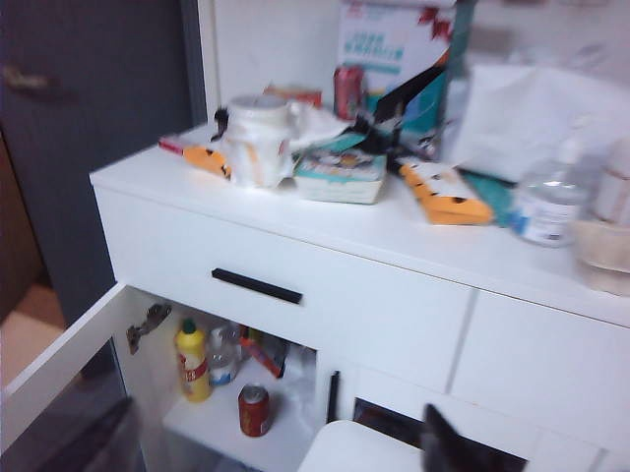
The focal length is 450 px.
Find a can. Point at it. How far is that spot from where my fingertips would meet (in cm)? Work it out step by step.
Where the fingertips would meet: pixel (278, 408), depth ≈ 9.6 cm
Can: pixel (254, 397), depth ≈ 97.1 cm
Ahead = object depth - fingertip depth = 97.1 - 9.6 = 87.5 cm
Right of the fingertips ≈ -13.4 cm
Down from the fingertips ≈ 31.6 cm
Straight-line distance = √(ahead² + right² + down²) = √(87.5² + (-13.4)² + 31.6²) = 94.0 cm
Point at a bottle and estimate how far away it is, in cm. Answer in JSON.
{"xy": [189, 338], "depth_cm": 98.5}
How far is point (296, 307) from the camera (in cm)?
66.2
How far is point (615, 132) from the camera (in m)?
0.579
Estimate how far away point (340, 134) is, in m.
0.820
